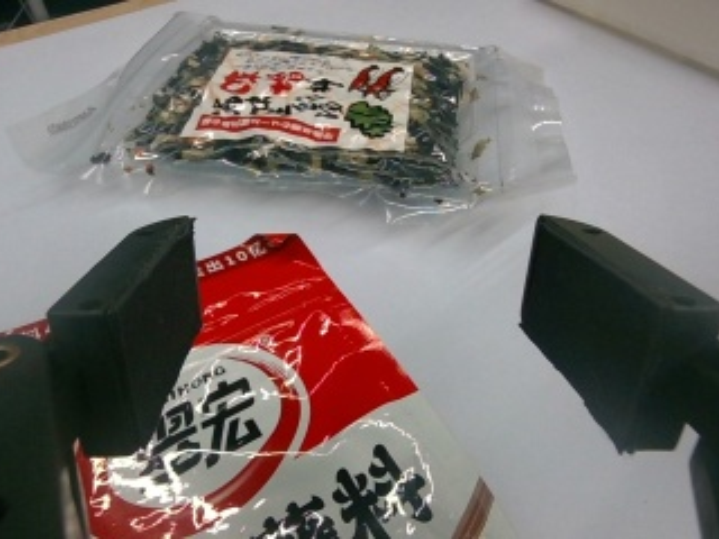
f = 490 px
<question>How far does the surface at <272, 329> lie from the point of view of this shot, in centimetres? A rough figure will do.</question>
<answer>19 cm</answer>
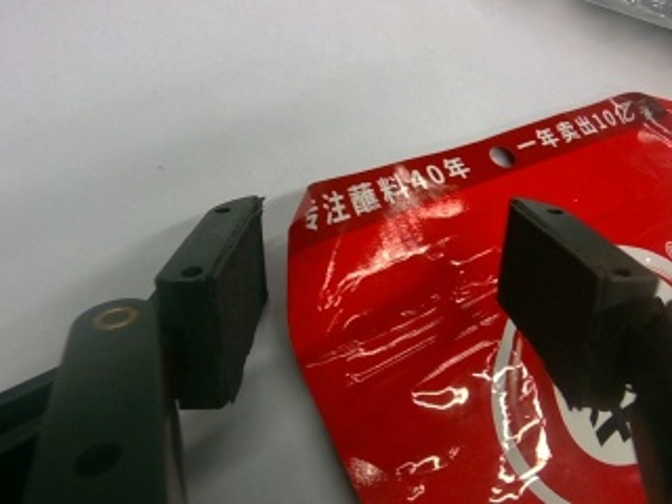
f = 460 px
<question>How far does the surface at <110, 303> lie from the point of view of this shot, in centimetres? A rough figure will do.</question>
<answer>7 cm</answer>
